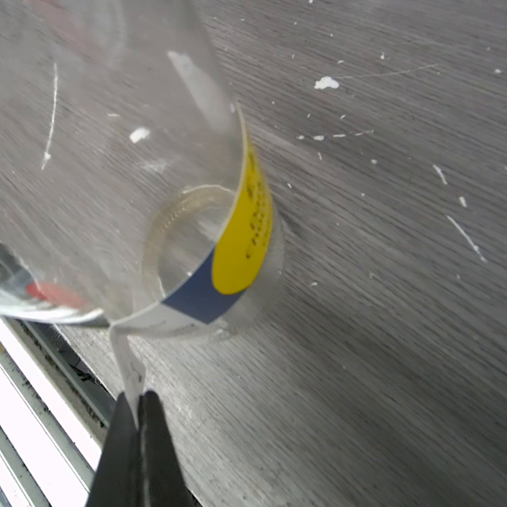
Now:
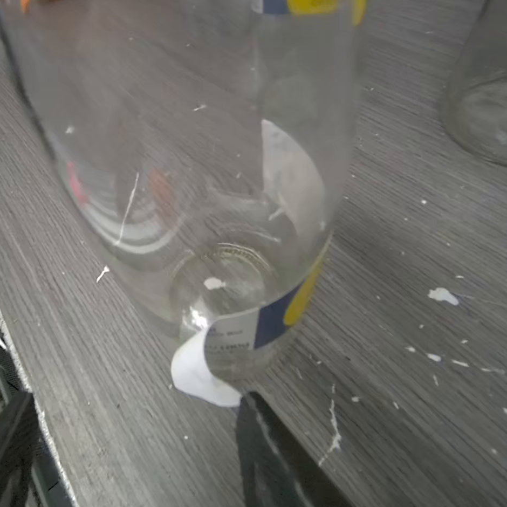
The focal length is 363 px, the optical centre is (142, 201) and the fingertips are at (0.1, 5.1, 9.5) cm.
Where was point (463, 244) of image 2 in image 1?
[343, 30]
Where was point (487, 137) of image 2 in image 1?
out of view
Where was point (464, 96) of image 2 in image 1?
out of view
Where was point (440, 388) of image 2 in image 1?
[323, 160]
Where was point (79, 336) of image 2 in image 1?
[38, 215]
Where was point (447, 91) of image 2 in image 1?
out of view
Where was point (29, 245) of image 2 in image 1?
out of view
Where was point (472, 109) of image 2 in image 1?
out of view
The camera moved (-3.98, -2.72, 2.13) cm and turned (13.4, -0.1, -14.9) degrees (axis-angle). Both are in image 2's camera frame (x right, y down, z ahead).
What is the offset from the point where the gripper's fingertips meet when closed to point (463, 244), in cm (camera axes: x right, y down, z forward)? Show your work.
In image 1: (343, 30)
Lens distortion: small
Corrected for the turn = (343, 30) rotated by (-13.4, 0.1, 14.9) degrees = (356, 176)
Shift in x = 356 - 463 = -107 px
Pixels from centre = 356 - 142 = 214 px
Depth = (focal length * move right - pixels from centre * move ahead) / shift = (363 * (-3.98) - 214 * 2.13) / (-107) = (-1444.74 - 455.82) / (-107) = -1900.56 / (-107) = 17.8 cm
Right of the camera = (x - centre x) * depth / focal length = (463 - 142) * 17.8 / 363 = 15.7 cm
Down from the camera = (y - centre y) * depth / focal length = (244 - 201) * 17.8 / 363 = 2.1 cm
Offset = (right, down, depth) - fingertips = (15.7, 2.1, 17.8) - (0.1, 5.1, 9.5) = (15.6, -3.0, 8.3) cm
Would closing now pinch that exact spot? no
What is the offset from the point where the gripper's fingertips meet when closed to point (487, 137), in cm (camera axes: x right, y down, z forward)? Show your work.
In image 1: out of view, so can't triangulate
Estimated depth ~ 19.3 cm
Right of the camera ~ 18.4 cm
Down from the camera ~ -3.2 cm
Offset = (right, down, depth) - fingertips = (18.4, -3.2, 19.3) - (0.1, 5.1, 9.5) = (18.3, -8.3, 9.8) cm
Would closing now pinch that exact spot? no
